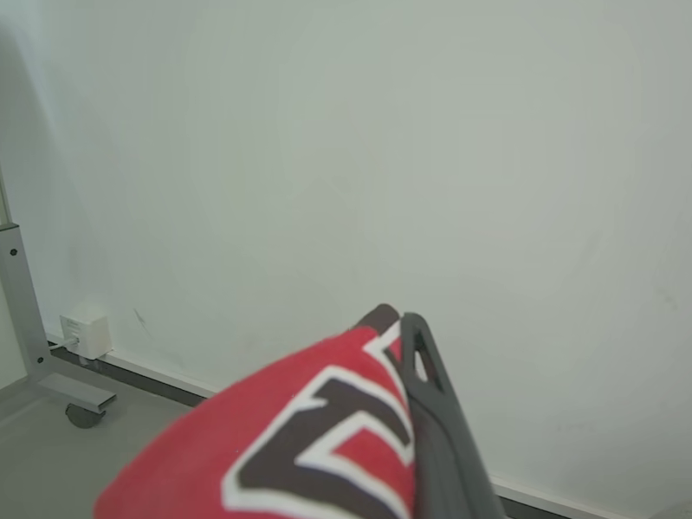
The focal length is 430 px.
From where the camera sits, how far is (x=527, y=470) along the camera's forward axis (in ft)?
2.042

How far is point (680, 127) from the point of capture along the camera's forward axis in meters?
0.427

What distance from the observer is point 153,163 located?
786 millimetres

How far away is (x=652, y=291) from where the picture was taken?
47.8 cm

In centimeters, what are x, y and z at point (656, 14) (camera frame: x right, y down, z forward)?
(32.2, -26.0, 41.5)

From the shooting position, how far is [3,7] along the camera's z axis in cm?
84.1

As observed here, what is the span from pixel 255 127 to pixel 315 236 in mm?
182

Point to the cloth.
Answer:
(283, 473)

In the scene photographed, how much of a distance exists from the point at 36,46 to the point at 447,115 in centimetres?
75.8

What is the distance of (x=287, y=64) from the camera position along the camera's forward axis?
62.4 cm

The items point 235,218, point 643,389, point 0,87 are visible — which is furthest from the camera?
point 0,87

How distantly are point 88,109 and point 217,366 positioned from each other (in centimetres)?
51.6

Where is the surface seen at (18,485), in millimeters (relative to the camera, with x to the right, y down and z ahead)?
(-552, 381, 725)

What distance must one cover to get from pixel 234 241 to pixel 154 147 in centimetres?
20.7

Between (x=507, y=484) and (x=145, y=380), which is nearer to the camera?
(x=507, y=484)

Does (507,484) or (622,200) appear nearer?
(622,200)

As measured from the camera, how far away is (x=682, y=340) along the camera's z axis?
475 millimetres

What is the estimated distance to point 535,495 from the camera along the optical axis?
2.032 feet
